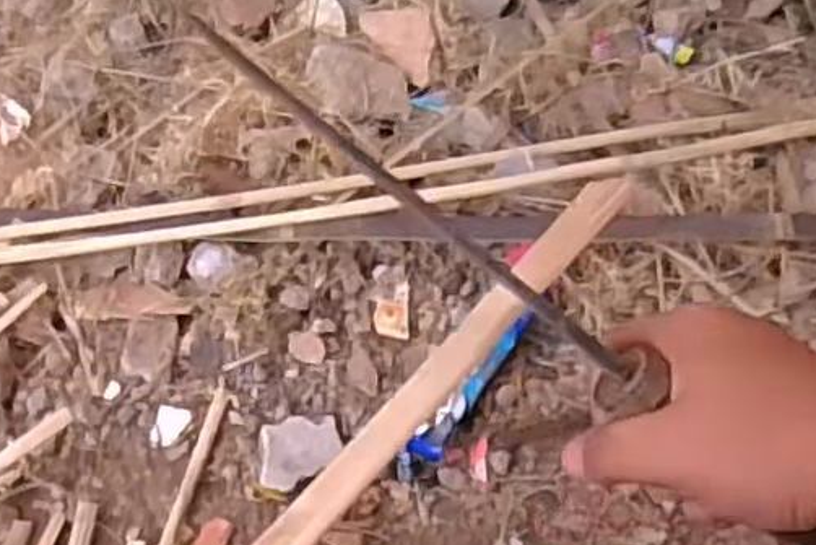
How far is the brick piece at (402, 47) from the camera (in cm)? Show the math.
Edges: (361, 12), (430, 83)
Actual span ~ 9.8 cm
Span in pixels = sqrt((430 - 361)**2 + (83 - 12)**2) = 99 px
Focal length ~ 1000 px
Distance = focal length * actual span / span in pixels = 1000 * 9.8 / 99 = 99.0 cm
